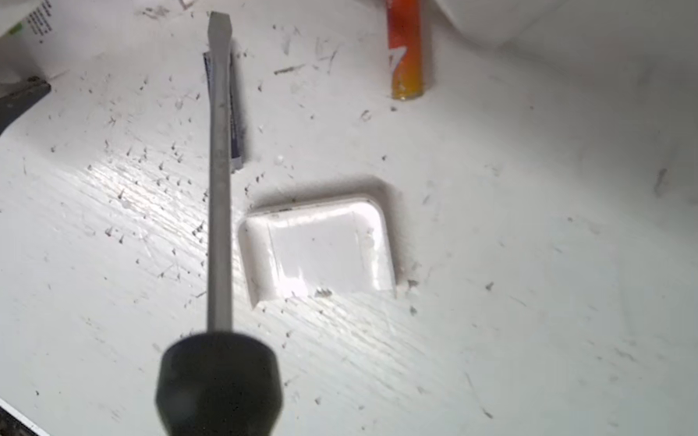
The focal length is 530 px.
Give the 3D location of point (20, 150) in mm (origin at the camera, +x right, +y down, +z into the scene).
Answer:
(-146, -28, 206)

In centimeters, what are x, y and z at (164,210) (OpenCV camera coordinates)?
(-7.7, -0.3, 20.8)

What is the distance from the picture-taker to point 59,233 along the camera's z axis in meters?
0.21

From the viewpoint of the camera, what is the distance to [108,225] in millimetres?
212

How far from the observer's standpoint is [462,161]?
0.19 m

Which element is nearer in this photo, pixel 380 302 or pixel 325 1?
pixel 325 1

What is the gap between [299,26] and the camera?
7.24 inches

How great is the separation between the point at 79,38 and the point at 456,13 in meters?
0.14

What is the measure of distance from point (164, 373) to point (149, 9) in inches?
5.74

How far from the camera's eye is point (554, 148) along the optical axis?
0.19m

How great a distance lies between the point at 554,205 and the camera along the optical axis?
195 millimetres

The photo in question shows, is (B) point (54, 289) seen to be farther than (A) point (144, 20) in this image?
Yes

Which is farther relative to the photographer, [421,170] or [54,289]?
[54,289]

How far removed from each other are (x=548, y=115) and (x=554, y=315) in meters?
0.07

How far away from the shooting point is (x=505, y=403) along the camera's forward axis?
0.22 metres

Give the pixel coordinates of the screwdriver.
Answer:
(218, 377)

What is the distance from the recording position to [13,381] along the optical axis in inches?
9.45

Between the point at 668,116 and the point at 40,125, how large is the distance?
0.23m
